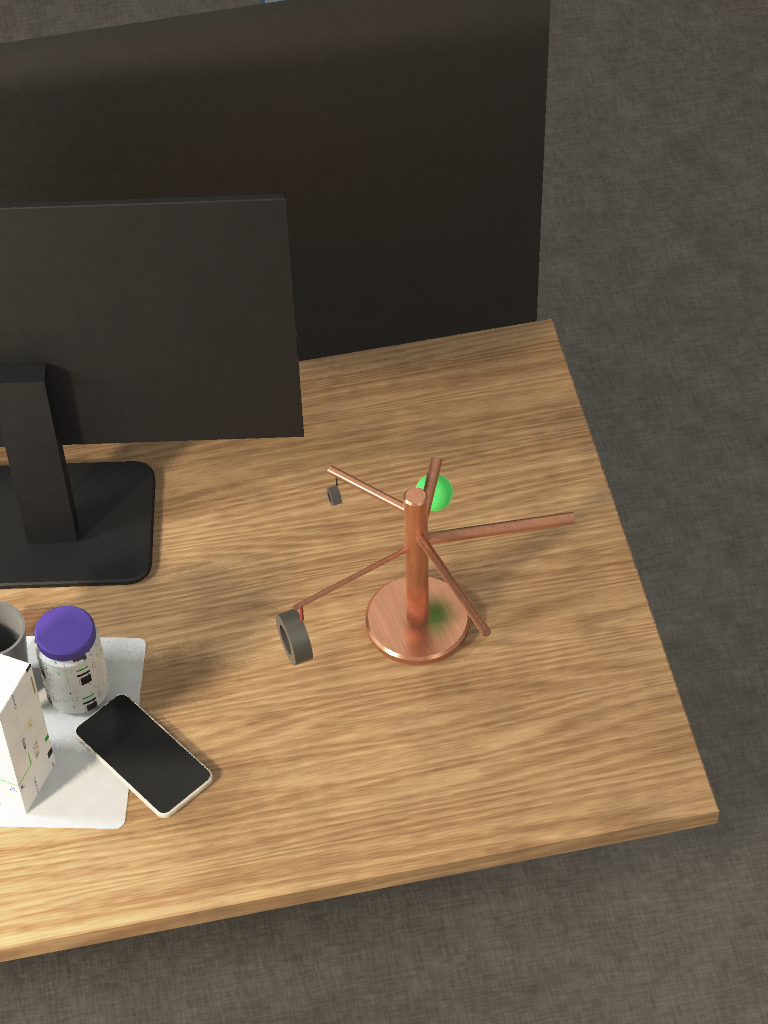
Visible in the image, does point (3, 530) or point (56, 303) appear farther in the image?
point (3, 530)

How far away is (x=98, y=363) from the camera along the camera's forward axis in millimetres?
2392

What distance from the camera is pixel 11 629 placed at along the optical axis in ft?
7.98

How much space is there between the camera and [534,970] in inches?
125.44

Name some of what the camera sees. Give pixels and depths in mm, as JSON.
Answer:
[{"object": "phone", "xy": [143, 755], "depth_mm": 2414}]

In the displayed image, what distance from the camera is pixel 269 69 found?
2535 millimetres

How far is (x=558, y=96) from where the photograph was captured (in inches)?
167.73

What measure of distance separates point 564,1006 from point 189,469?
986mm

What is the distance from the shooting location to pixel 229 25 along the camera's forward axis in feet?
8.12

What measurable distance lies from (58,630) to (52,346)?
28.9 centimetres

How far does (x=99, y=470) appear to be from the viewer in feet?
8.69

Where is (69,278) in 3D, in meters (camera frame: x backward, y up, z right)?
(-2.292, 0.229, -0.309)

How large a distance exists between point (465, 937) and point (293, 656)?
993 millimetres

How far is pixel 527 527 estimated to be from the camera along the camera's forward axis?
2.39 metres

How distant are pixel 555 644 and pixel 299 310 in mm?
590

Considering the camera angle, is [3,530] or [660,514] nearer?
[3,530]

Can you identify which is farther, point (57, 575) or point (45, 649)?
point (57, 575)

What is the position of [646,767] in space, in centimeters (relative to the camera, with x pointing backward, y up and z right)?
(-240.2, -26.3, 27.0)
